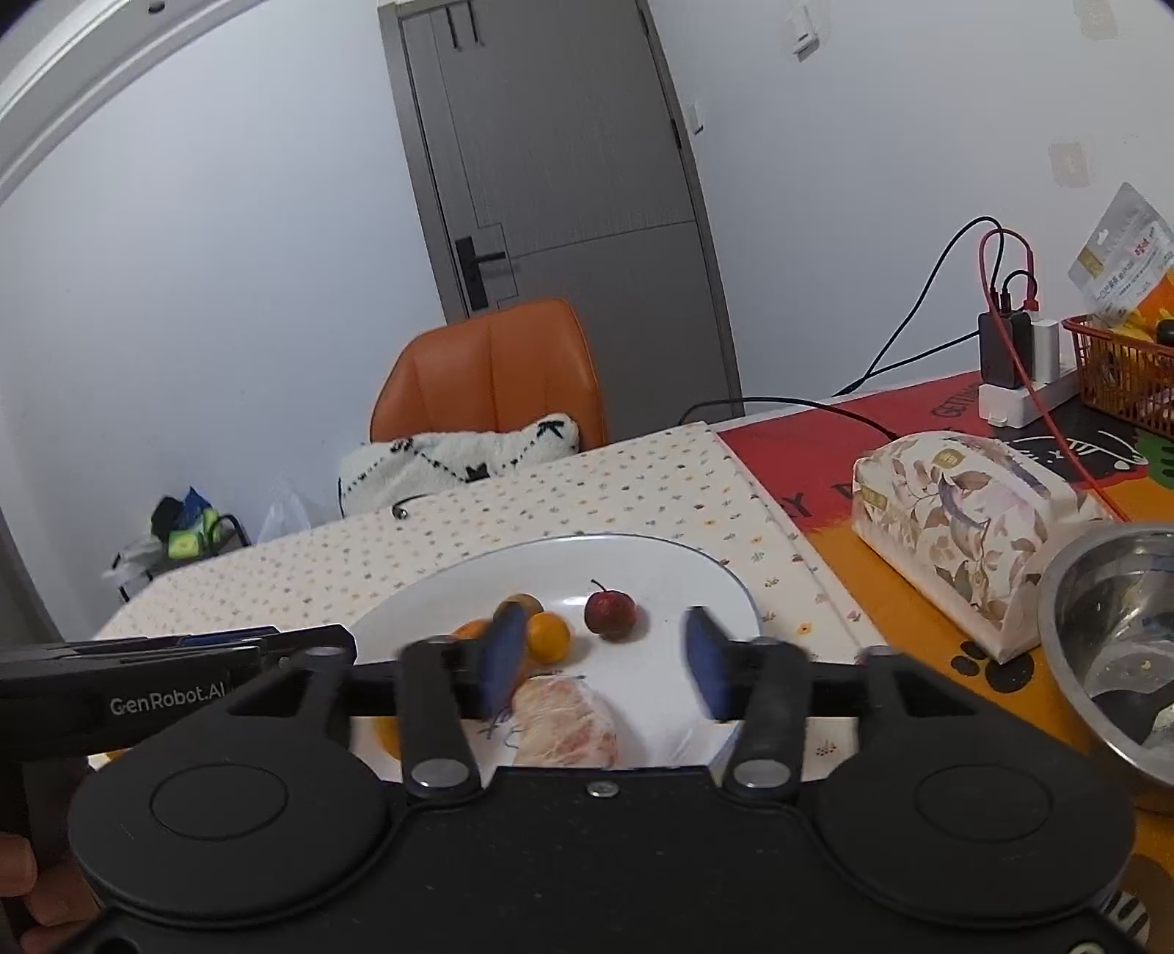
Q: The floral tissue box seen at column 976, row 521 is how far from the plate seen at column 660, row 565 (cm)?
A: 15.0 centimetres
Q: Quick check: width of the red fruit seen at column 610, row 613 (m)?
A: 0.026 metres
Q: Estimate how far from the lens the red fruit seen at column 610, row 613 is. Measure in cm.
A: 24.7 centimetres
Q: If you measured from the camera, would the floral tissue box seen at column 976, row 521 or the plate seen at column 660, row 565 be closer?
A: The floral tissue box
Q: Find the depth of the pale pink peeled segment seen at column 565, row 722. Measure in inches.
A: 7.5 inches
